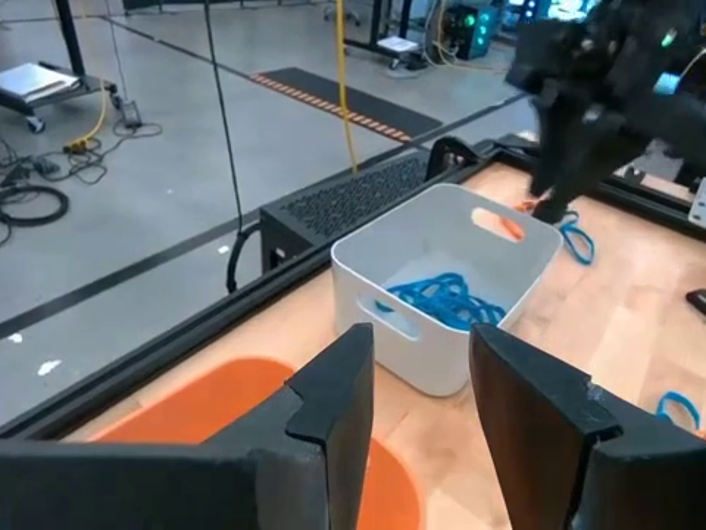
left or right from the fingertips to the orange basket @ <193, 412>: left
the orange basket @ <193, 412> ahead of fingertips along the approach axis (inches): 5.1
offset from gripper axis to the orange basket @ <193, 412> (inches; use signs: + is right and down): -4.6, 4.5
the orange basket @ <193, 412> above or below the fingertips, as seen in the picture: below
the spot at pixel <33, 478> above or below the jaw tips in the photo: below
